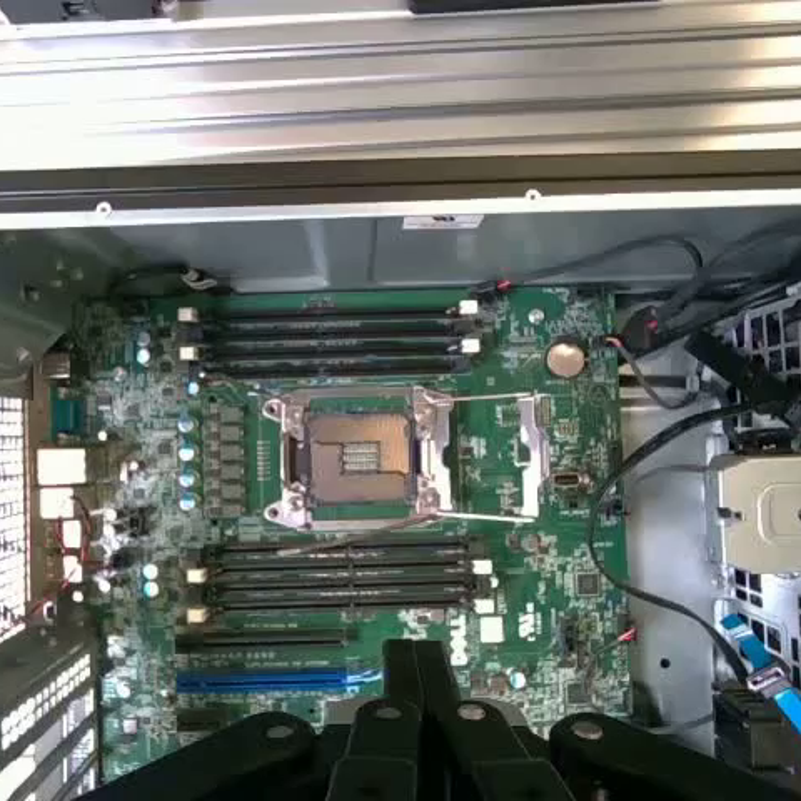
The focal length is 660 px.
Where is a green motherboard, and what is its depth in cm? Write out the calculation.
Pixel: (347, 471)
Endpoints: (101, 540), (588, 501)
Span in pixels = sqrt((588 - 101)^2 + (540 - 501)^2) = 489 px
True span: about 26.4 cm
Depth = focal length * true span / span in pixels = 660 * 26.4 / 489 = 35.6 cm
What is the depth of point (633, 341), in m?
0.333
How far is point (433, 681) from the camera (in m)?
0.121
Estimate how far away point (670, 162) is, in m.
0.209
